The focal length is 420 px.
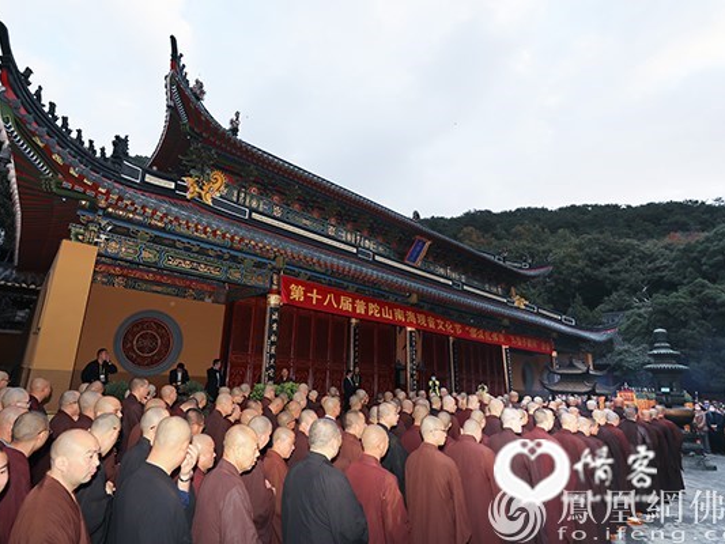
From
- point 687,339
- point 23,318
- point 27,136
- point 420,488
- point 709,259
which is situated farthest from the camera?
point 709,259

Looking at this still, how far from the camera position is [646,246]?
47187mm

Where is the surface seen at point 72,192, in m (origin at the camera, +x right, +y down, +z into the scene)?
(-4.58, -1.26, 6.62)

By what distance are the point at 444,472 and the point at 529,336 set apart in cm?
1720

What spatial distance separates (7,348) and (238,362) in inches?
343

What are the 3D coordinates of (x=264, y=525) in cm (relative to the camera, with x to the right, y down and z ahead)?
(-79, 204, 338)

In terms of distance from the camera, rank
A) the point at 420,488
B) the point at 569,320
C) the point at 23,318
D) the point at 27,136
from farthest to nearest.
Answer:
the point at 569,320
the point at 23,318
the point at 27,136
the point at 420,488

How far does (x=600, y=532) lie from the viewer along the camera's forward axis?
533 cm

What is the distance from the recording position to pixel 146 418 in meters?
3.54

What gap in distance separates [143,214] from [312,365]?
20.9 feet

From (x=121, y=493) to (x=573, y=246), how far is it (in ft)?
172

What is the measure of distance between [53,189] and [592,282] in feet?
158

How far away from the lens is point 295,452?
189 inches

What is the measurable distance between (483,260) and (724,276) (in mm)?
27095

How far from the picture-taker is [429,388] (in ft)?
49.3

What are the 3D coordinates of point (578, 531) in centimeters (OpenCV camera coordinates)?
(246, 295, 484)

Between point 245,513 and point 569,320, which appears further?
point 569,320

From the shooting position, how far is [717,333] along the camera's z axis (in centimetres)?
2859

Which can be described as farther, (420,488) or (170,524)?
(420,488)

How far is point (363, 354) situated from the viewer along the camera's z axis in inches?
527

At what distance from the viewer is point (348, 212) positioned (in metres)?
13.8

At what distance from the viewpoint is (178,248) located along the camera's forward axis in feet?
28.3

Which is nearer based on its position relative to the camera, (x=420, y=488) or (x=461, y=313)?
(x=420, y=488)
